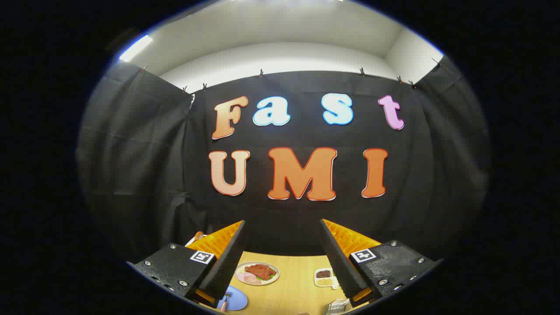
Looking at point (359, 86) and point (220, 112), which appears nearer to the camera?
point (359, 86)

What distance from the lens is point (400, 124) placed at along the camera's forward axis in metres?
0.626

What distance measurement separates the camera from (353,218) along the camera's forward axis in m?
0.670

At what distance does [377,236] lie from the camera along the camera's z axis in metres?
0.626

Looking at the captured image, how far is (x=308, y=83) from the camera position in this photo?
2.479 ft

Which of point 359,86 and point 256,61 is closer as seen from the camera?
point 359,86

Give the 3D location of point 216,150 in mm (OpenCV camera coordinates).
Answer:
(-435, -93, 853)

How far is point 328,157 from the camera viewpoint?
0.712 meters

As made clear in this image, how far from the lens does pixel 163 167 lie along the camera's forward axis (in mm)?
737

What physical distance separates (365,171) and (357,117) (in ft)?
1.146

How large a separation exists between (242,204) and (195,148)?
562mm

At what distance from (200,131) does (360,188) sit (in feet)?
3.622

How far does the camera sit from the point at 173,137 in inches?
32.02

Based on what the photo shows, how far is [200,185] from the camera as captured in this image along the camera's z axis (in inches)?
34.45

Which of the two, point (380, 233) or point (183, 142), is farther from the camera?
point (183, 142)

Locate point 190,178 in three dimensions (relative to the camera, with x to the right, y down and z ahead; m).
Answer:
(-0.677, 0.125, 0.882)

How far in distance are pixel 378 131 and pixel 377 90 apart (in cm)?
34.7

